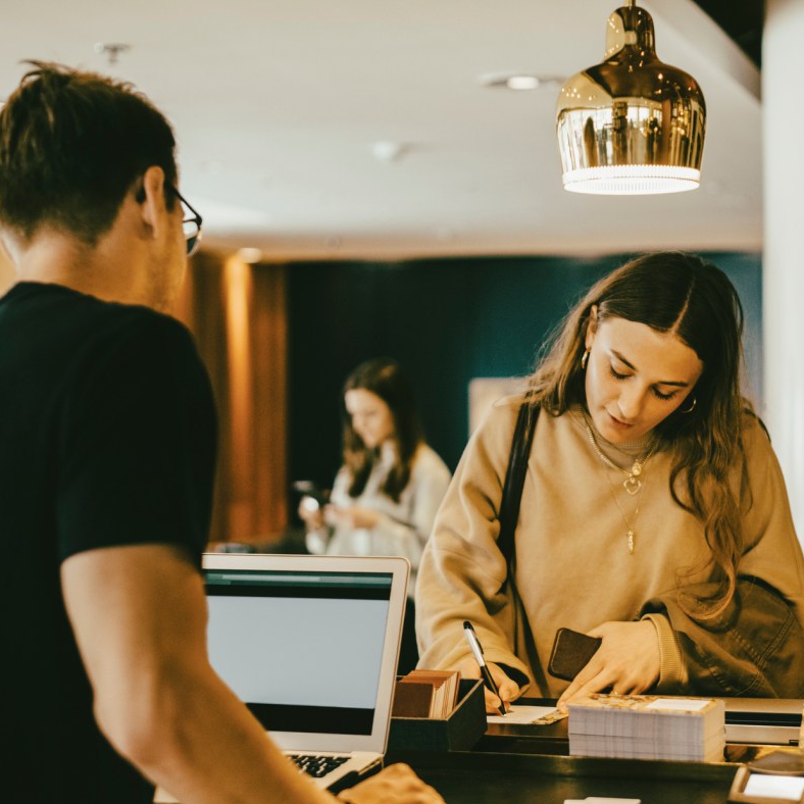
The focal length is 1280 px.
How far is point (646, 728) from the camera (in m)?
1.680
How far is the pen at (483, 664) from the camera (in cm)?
200.6
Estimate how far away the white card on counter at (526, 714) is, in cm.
195.6
